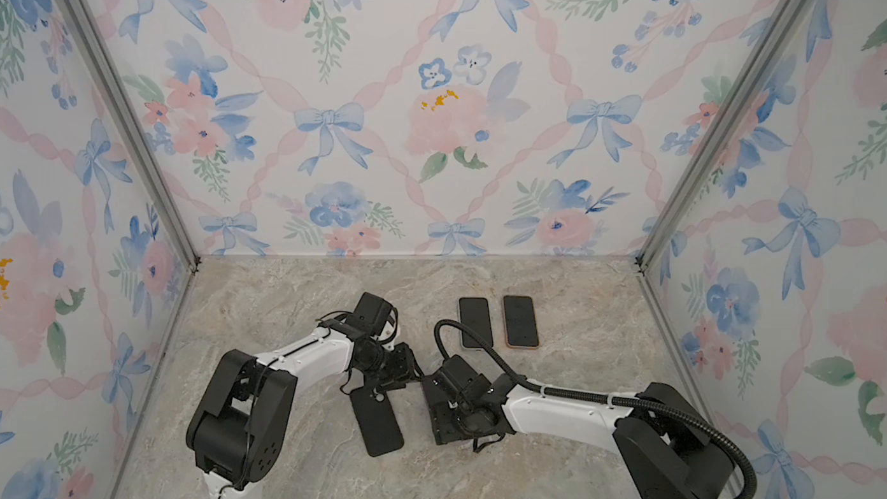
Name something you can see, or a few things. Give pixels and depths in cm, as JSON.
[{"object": "blue phone black screen", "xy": [475, 320], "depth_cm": 110.3}, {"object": "black phone", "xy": [521, 331], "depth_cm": 108.6}]
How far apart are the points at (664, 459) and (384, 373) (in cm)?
46.9
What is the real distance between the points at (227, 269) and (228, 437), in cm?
77.7
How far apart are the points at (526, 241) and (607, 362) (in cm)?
37.3
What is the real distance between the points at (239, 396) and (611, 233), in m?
1.029
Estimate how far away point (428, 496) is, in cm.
86.3
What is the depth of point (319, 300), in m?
1.153
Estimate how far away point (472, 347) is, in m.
1.048
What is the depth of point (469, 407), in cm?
75.3
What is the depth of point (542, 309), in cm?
113.6
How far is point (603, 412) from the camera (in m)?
0.538
